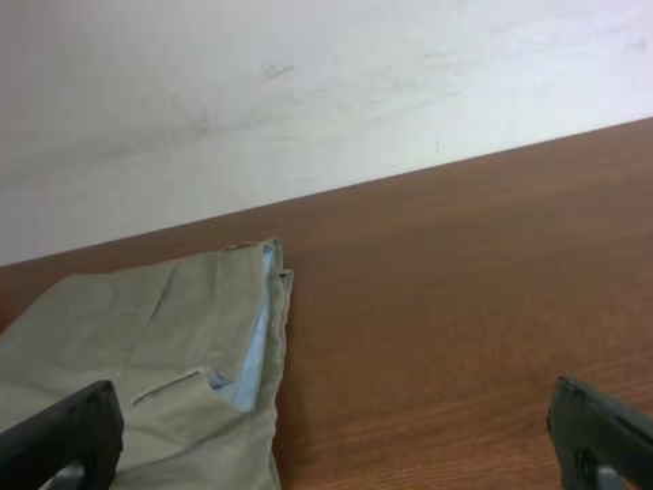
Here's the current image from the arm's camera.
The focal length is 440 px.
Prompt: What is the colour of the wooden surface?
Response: The wooden surface is brown.

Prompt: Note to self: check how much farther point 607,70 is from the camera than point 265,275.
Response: 5.6 inches.

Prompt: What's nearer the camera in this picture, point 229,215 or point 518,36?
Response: Point 518,36.

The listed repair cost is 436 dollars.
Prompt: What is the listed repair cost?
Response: The listed repair cost is 436 dollars.

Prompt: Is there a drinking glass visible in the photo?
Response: No, there is no drinking glass visible in the photo.

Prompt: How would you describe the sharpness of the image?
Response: Somewhat soft, but generally clear.

